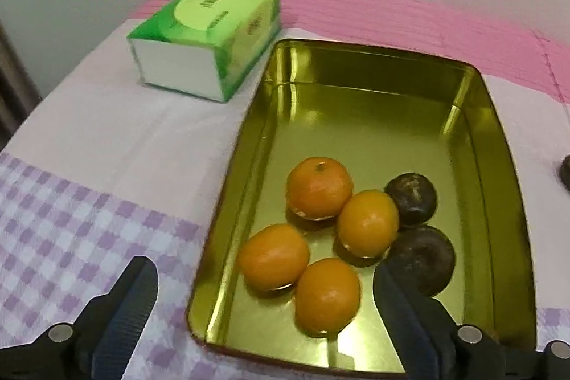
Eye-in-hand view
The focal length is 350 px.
The gold tin tray sits 11 inches from the camera.
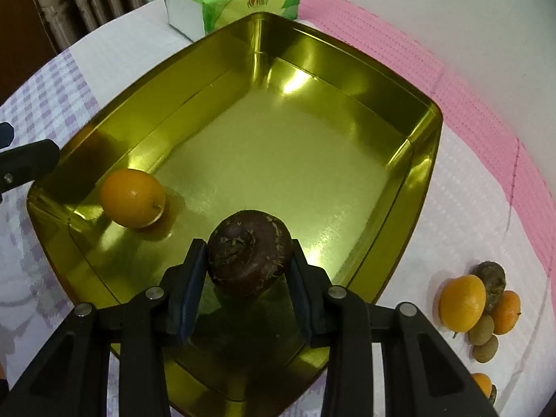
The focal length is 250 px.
The gold tin tray sits 7 inches from the camera.
